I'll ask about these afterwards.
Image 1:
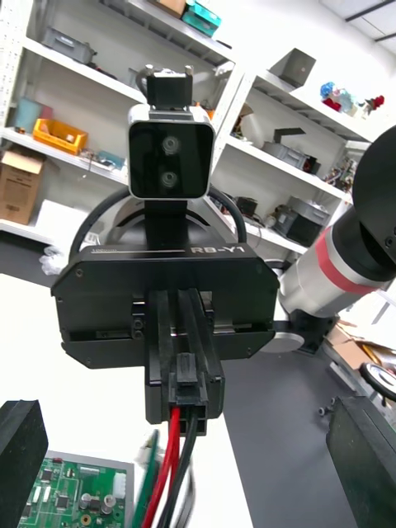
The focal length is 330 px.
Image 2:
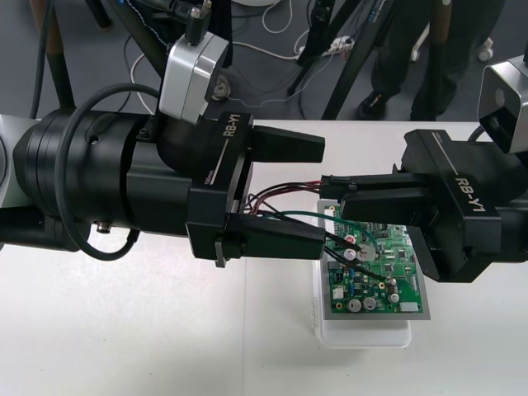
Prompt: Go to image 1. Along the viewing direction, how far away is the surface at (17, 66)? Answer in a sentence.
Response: The estimated depth of the surface at (17, 66) from the camera is 78.8 in.

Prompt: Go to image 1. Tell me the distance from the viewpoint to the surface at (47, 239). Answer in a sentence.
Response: The surface at (47, 239) has a depth from the camera of 93.3 in.

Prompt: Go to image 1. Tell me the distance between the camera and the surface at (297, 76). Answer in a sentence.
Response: The estimated depth of the surface at (297, 76) from the camera is 90.6 in.

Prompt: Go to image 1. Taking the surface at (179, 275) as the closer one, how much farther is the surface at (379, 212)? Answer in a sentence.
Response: The camera's distance to the surface at (379, 212) is greater than its distance to the surface at (179, 275) by 4.9 in.

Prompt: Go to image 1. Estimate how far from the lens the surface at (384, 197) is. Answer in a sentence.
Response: The surface at (384, 197) is at a depth of 11.0 in.

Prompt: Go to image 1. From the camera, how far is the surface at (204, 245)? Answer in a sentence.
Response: From where the picture was taken, the surface at (204, 245) is about 7.1 in away.

